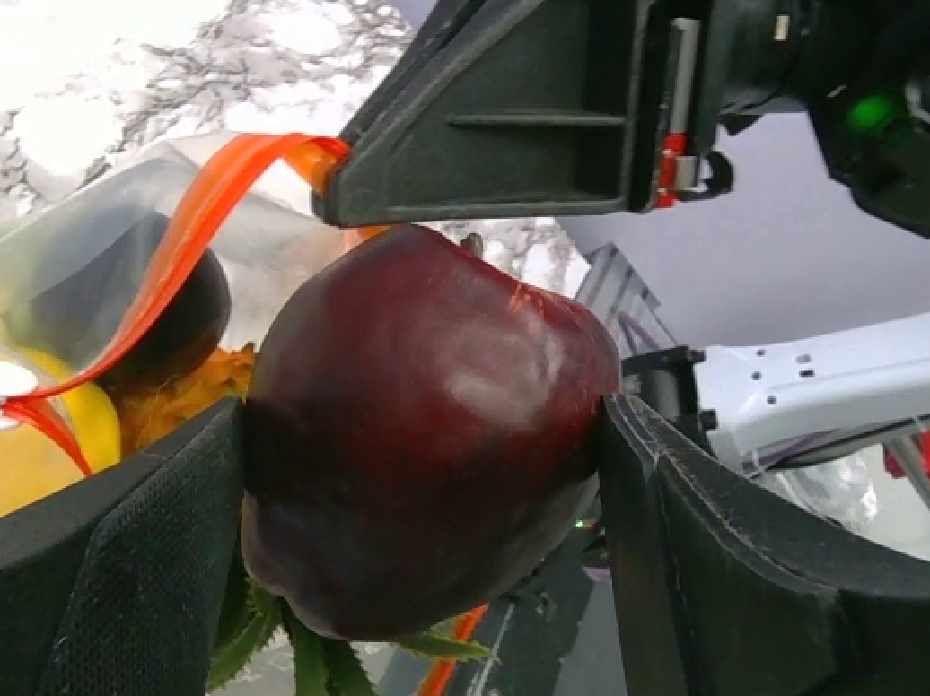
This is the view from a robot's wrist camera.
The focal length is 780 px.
### will need to grip the dark purple fruit at <435, 370>, how wide is it
Report lengths in mm.
around 64 millimetres

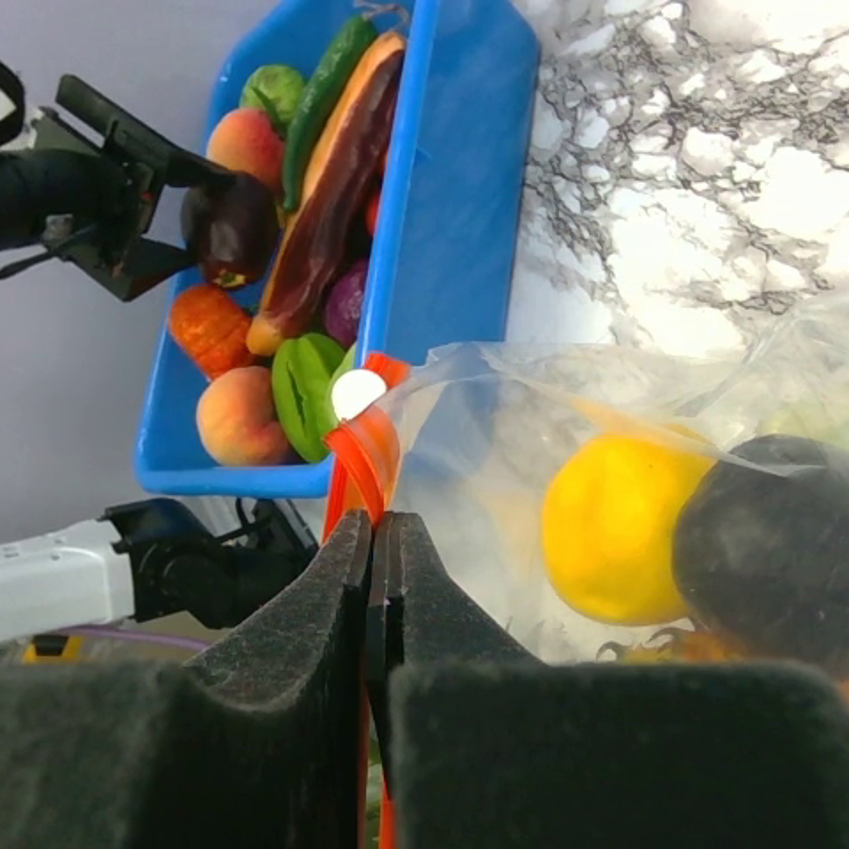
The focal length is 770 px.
### will need to grip the dark purple vegetable at <232, 225>, how wide is it
Report lengths in mm.
around 69 millimetres

